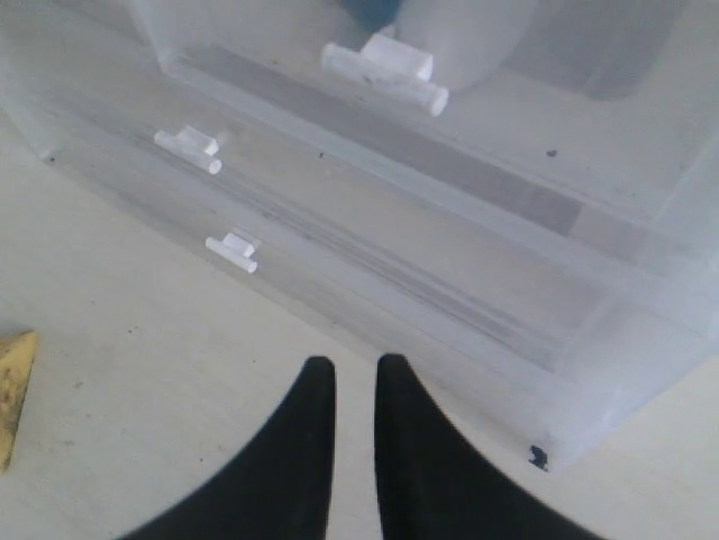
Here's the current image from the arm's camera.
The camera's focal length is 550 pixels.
The distance separating the yellow sponge from the fingertips is twenty-three centimetres.
